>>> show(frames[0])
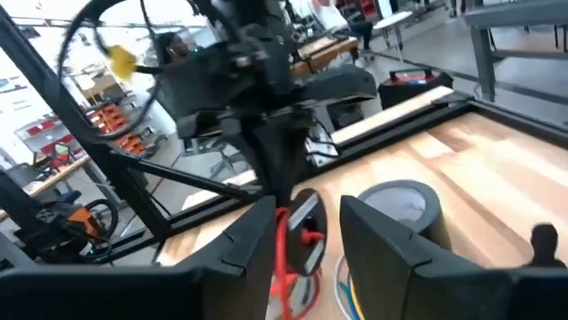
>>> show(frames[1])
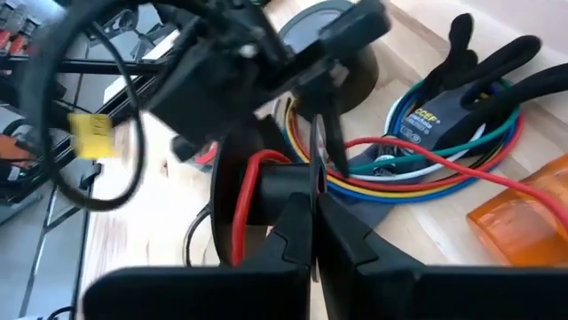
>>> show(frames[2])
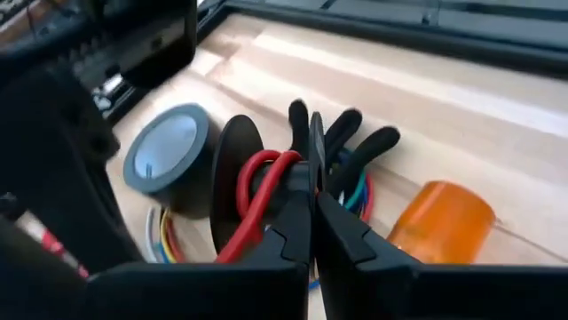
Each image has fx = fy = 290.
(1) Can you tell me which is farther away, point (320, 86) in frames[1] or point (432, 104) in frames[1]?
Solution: point (432, 104) in frames[1]
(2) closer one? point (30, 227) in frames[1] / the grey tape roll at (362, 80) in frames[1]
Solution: the grey tape roll at (362, 80) in frames[1]
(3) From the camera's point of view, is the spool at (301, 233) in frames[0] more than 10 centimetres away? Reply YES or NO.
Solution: YES
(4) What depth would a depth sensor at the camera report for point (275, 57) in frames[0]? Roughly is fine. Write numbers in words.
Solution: twenty-two centimetres
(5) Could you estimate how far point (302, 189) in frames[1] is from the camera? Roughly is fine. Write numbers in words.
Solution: eleven centimetres
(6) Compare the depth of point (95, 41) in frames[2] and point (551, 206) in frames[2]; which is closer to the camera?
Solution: point (95, 41) in frames[2]
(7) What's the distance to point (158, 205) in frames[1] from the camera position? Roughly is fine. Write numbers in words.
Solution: forty-two centimetres
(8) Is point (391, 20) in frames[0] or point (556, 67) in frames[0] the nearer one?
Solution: point (556, 67) in frames[0]
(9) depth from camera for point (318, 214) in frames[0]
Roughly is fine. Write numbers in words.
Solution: twenty-two centimetres
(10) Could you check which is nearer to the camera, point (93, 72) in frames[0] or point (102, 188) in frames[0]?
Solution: point (102, 188) in frames[0]
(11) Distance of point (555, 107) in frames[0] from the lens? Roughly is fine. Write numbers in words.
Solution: one hundred sixty-nine centimetres
